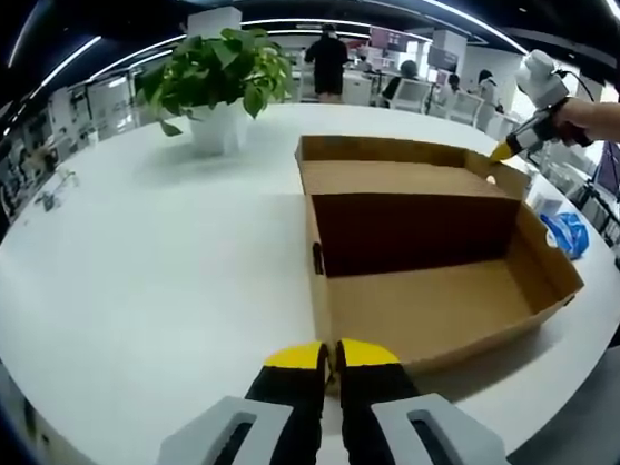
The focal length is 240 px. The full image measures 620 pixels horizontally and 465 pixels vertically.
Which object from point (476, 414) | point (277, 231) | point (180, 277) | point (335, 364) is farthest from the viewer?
point (277, 231)

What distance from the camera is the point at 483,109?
255.0cm

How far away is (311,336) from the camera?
0.660ft

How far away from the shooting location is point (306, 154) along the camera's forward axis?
320mm

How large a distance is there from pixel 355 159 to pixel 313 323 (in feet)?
0.79

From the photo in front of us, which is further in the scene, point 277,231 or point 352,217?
point 277,231

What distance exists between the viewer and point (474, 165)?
31.9cm

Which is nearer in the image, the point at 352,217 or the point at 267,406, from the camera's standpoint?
the point at 267,406

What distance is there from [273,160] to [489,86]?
3.88m

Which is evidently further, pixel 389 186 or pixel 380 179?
pixel 380 179

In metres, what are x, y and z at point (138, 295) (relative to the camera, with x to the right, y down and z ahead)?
(-0.212, 0.074, 0.223)

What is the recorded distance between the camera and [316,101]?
8.634 ft

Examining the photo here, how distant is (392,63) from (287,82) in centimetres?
329.2

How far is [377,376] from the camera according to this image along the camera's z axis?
0.07m

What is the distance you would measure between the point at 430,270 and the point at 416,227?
5.6 centimetres

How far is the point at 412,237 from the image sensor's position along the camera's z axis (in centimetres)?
23.3

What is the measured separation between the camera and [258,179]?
16.29 inches

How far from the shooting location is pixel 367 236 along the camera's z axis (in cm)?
22.9

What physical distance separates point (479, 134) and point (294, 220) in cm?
113.5

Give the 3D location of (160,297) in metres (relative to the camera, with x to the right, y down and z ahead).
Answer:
(-0.174, 0.073, 0.224)

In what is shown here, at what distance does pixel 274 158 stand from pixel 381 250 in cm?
33.8

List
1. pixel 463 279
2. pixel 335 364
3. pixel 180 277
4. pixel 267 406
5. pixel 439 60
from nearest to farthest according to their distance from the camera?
pixel 267 406
pixel 335 364
pixel 463 279
pixel 180 277
pixel 439 60

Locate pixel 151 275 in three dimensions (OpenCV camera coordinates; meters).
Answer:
(-0.203, 0.052, 0.247)
